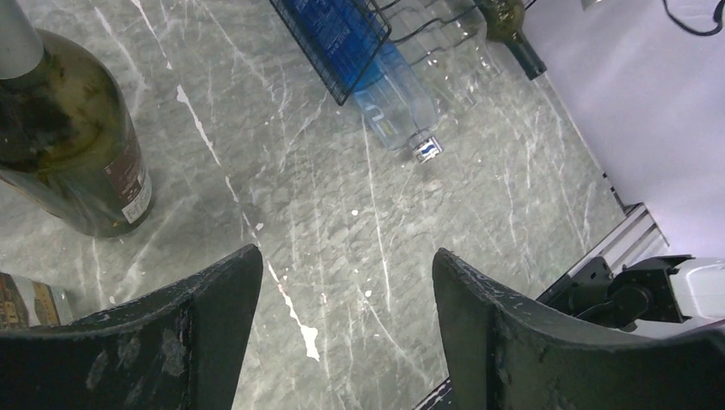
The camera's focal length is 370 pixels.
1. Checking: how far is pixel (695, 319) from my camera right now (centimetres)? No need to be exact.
Close to 39 centimetres.
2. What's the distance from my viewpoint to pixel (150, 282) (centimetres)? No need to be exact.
The depth is 34 centimetres.
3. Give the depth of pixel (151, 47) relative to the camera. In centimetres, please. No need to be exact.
39 centimetres or so.
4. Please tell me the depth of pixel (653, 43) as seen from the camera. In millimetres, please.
Its depth is about 579 millimetres.
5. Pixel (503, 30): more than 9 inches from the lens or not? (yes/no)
yes
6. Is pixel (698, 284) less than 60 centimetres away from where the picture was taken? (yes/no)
yes
